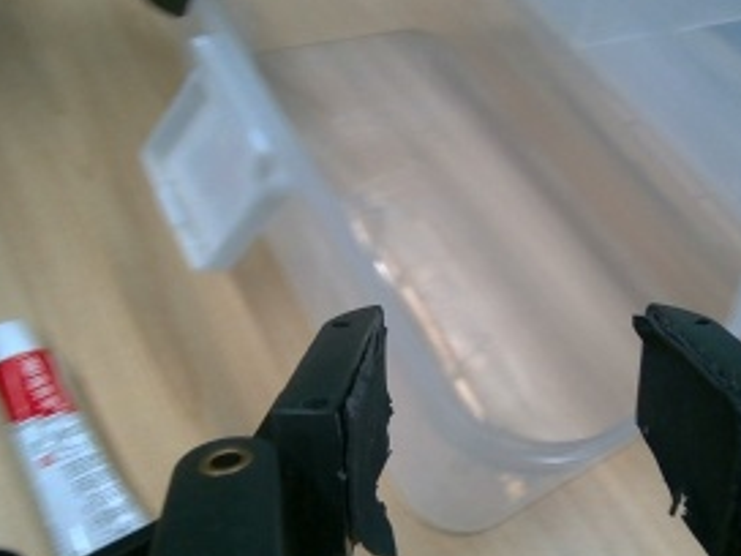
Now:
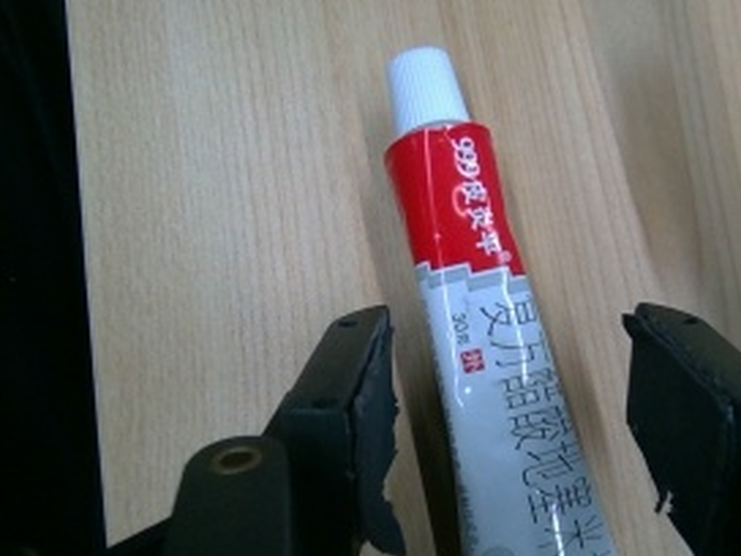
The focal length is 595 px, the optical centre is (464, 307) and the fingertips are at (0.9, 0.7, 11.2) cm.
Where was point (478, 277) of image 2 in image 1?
[47, 419]
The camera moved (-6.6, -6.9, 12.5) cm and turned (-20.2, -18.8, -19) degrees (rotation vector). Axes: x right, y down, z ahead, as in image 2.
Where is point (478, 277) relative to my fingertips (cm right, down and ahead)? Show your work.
Match in image 1: (47, 419)
Lens distortion: small
Without the rotation = (47, 419) rotated by (20.2, 18.8, 19) degrees = (303, 112)
Parallax in x = 303 - 478 = -175 px
Pixels from centre = 303 - 464 = -161 px
Depth = (focal length * move right - pixels from centre * move ahead) / parallax = (595 * (-6.6) - (-161) * 12.5) / (-175) = (-3927 - (-2012.5)) / (-175) = -1914.5 / (-175) = 10.9 cm
Right of the camera = (x - centre x) * depth / focal length = (478 - 464) * 10.9 / 595 = 0.3 cm
Down from the camera = (y - centre y) * depth / focal length = (277 - 307) * 10.9 / 595 = -0.5 cm
Offset = (right, down, depth) - fingertips = (0.3, -0.5, 10.9) - (0.9, 0.7, 11.2) = (-0.6, -1.2, -0.3) cm
Between the fingers? maybe
